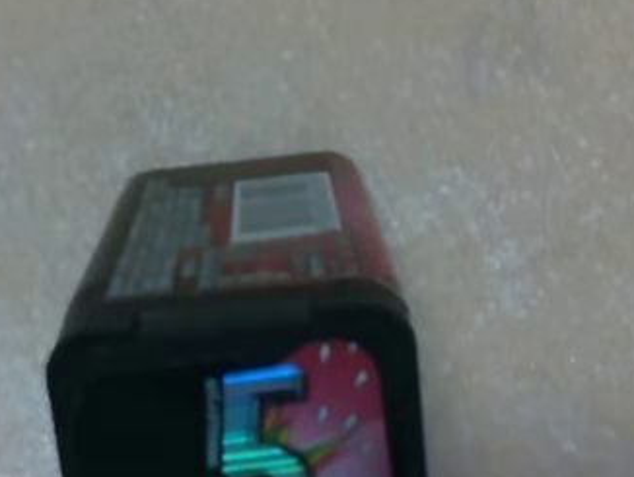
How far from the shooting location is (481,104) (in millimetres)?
199

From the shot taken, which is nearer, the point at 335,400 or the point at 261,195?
the point at 335,400

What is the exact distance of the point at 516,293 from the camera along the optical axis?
0.209 metres

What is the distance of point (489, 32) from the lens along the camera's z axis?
196mm

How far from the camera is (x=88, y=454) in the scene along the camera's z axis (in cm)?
12.7

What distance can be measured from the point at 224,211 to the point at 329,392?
44 mm

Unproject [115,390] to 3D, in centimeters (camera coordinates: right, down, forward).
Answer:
(-2.2, 1.6, 12.5)

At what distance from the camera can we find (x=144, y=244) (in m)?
0.151

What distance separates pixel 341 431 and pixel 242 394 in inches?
0.45

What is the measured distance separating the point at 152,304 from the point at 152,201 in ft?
0.154

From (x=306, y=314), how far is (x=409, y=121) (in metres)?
0.081

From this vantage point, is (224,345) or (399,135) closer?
(224,345)

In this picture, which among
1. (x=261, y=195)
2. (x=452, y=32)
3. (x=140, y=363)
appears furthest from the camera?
(x=452, y=32)

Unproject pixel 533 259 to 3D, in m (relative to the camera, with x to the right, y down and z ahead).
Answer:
(0.037, 0.004, 0.207)

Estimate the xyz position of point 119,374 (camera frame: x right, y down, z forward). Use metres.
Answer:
(-0.021, 0.015, 0.124)

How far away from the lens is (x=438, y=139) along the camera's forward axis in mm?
200

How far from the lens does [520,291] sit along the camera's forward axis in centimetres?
20.9

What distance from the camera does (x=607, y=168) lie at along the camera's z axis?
203mm

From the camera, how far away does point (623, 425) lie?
0.217 meters

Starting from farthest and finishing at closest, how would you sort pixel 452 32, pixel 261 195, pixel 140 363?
pixel 452 32
pixel 261 195
pixel 140 363

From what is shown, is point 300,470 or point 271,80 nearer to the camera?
point 300,470

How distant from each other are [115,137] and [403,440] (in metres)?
0.092

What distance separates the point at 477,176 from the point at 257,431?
8.8 centimetres
